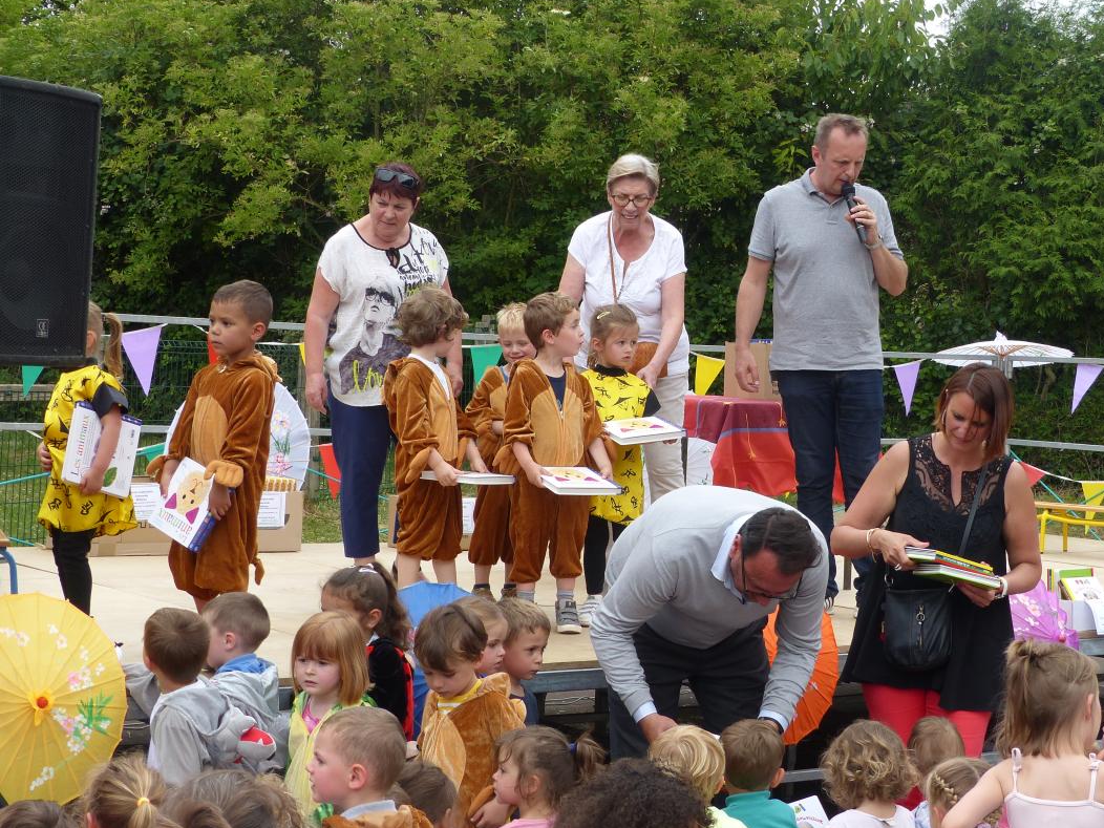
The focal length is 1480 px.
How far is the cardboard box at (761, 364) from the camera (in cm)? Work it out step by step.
Edges: (753, 340), (753, 400)
Real span ≈ 30.5 cm
Span in pixels = 400 − 340 = 60 px
Distance = focal length × real span / span in pixels = 1480 × 30.5 / 60 = 752.3 cm
